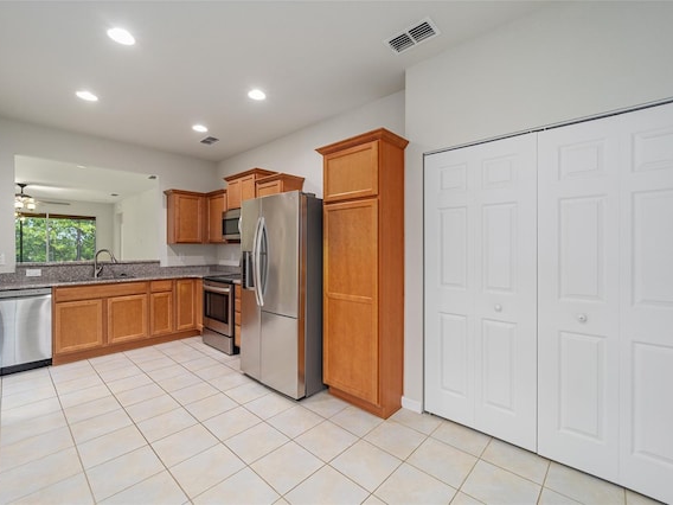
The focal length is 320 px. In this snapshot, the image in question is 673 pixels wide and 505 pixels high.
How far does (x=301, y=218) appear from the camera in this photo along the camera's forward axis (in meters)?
2.85

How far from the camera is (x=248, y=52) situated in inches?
103

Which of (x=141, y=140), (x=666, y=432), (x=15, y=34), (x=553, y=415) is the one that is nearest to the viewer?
(x=666, y=432)

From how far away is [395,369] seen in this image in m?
2.69

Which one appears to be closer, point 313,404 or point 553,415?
point 553,415

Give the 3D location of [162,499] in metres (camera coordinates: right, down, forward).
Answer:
(-0.94, 1.34, 1.74)

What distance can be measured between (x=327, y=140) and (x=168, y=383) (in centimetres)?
323

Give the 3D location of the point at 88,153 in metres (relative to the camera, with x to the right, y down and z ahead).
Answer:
(-3.43, -1.37, 4.48)

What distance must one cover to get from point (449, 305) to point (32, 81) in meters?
4.31

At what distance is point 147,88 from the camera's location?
10.5 ft

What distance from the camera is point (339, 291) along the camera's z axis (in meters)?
2.85

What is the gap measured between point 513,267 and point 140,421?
3.06 m

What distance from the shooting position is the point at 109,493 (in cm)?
179

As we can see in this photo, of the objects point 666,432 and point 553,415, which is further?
point 553,415

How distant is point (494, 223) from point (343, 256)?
123cm

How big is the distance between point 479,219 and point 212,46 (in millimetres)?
2469

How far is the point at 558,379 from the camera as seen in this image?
2.00 m

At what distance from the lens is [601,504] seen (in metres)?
1.66

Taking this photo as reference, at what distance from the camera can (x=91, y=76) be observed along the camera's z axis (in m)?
2.97

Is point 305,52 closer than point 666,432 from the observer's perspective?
No

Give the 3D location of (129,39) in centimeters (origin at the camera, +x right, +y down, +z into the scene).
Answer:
(-157, -162, 245)

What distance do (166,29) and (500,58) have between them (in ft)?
7.94

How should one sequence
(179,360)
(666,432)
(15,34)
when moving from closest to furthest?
(666,432)
(15,34)
(179,360)
